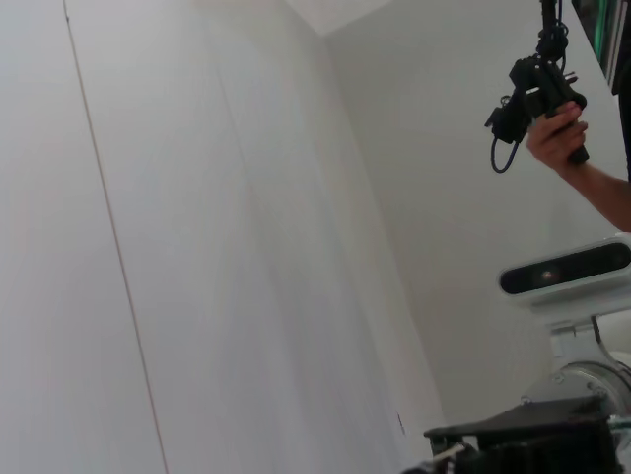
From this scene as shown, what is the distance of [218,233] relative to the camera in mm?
855

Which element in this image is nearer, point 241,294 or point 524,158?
point 241,294

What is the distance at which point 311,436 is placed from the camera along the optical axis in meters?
0.883

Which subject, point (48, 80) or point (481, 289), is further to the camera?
point (481, 289)

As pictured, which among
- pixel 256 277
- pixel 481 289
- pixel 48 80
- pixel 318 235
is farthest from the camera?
pixel 481 289

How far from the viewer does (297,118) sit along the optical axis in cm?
135.8

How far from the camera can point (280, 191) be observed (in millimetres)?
1115

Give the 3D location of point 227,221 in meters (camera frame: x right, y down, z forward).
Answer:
(-0.121, -0.027, 0.892)

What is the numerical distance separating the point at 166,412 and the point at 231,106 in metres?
0.595

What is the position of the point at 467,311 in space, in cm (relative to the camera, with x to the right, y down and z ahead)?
(42.4, 19.1, 160.6)

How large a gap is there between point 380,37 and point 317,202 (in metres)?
0.773

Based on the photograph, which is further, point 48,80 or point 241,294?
point 241,294

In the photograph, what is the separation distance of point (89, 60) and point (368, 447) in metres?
0.756

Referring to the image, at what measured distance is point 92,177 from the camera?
661 millimetres

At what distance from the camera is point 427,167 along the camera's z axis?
1.698 m

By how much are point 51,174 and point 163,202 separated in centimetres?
17.1

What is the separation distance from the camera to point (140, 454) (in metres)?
0.579

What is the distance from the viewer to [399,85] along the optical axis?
69.38 inches

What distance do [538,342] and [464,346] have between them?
0.598 feet

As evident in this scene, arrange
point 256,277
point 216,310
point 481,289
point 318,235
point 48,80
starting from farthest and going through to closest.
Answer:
1. point 481,289
2. point 318,235
3. point 256,277
4. point 216,310
5. point 48,80

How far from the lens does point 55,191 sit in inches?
23.88

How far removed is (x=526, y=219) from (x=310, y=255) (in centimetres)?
73.1

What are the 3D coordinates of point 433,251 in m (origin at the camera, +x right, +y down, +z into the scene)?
(0.345, 0.031, 1.662)
